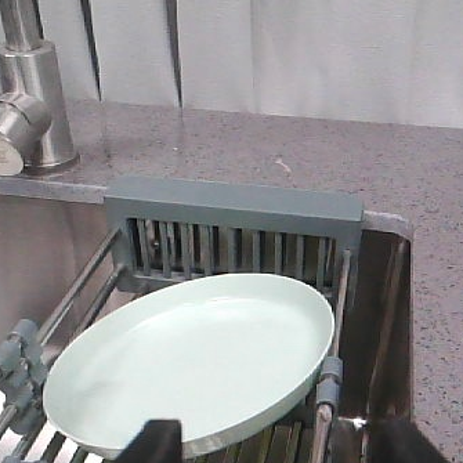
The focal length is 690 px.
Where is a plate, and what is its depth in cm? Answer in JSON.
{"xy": [217, 354], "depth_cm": 45.0}
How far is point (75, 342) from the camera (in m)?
0.455
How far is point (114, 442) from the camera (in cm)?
39.0
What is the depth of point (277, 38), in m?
0.623
